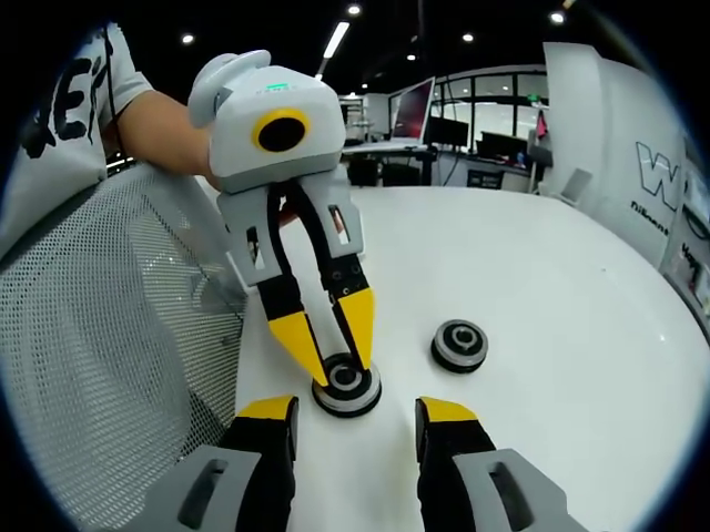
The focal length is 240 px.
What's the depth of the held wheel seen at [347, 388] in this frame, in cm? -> About 12.8cm.
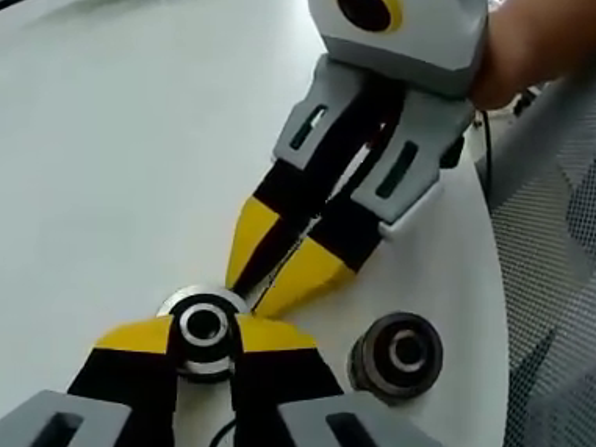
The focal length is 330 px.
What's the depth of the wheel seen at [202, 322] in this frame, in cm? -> About 12.8cm.
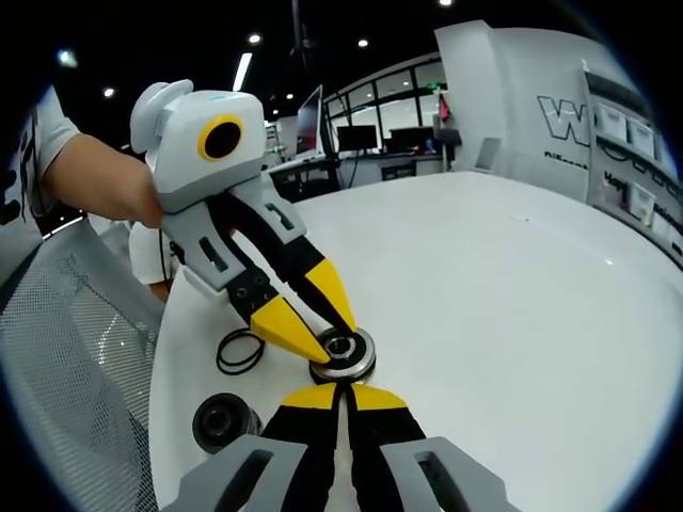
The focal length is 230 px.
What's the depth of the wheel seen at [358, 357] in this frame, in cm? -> About 12.4cm.
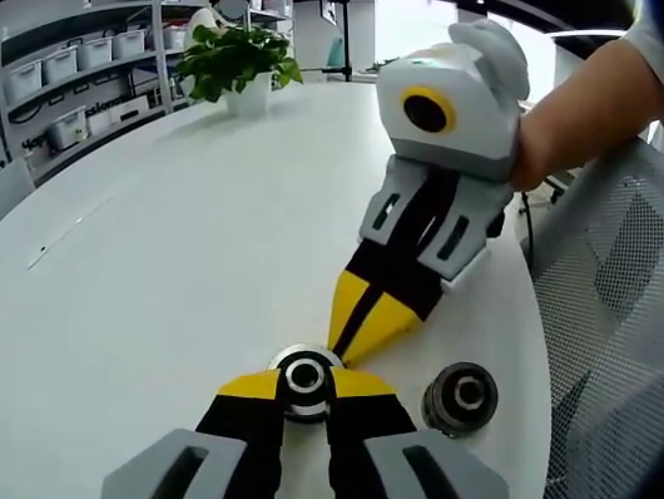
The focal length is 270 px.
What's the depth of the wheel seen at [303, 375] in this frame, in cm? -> About 12.3cm.
